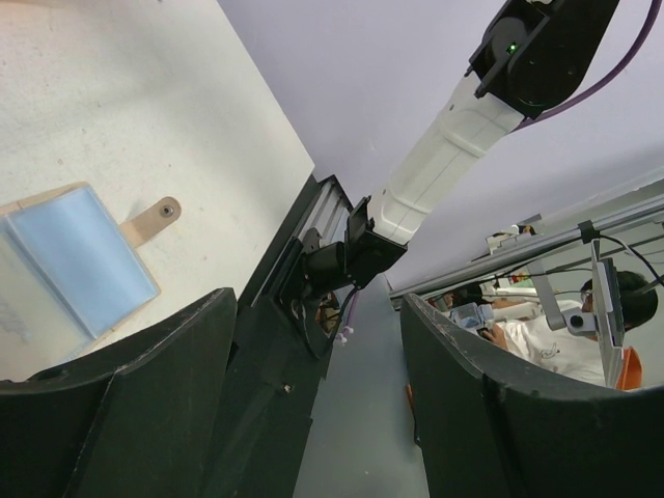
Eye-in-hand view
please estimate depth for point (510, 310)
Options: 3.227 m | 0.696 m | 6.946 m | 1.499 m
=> 1.499 m
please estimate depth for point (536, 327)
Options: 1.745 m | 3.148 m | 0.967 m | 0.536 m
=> 1.745 m
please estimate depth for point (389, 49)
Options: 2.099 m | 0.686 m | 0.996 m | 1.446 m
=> 0.686 m
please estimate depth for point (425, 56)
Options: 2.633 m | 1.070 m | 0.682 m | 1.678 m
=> 0.682 m
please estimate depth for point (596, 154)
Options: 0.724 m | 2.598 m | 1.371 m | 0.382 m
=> 0.724 m
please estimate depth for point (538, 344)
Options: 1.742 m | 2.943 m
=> 1.742 m
